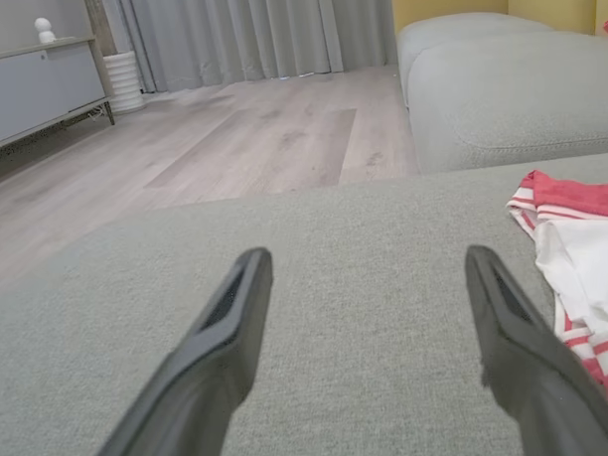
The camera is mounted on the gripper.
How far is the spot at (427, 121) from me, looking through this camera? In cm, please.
99.1
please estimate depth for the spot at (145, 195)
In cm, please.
174.4
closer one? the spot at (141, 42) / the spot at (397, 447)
spot at (397, 447)
